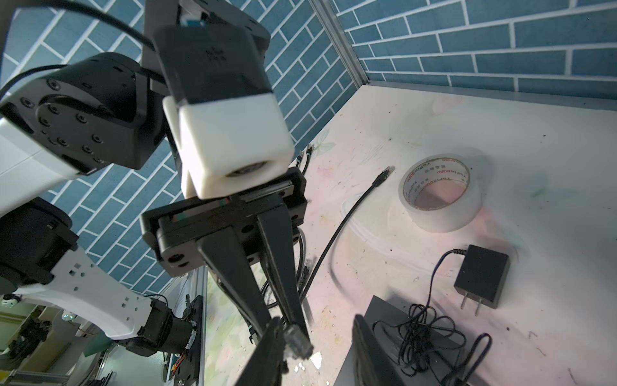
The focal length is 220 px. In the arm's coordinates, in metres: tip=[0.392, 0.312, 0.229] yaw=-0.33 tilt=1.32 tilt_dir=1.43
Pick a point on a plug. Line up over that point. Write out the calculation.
Plug: pixel (299, 344)
Going straight down, the gripper lands: below the image
Offset right in the image ≈ -0.011 m
Offset up in the image ≈ -0.004 m
Image right, in the arm's axes = (cos(yaw), sin(yaw)) = (cos(-0.33), sin(-0.33)) = (0.946, -0.324)
Image up, in the arm's axes = (-sin(yaw), cos(yaw)) = (0.324, 0.946)
Move = offset right × image right + offset up × image up = -0.011 × (0.946, -0.324) + (-0.004) × (0.324, 0.946) = (-0.012, 0.000) m
Target = tip + move = (0.392, 0.312) + (-0.012, 0.000) = (0.380, 0.312) m
Distance to move = √((-0.012)² + 0.000²) = 0.012 m
Lined up before the move (within 0.02 m)? 0.012 < 0.02, so yes
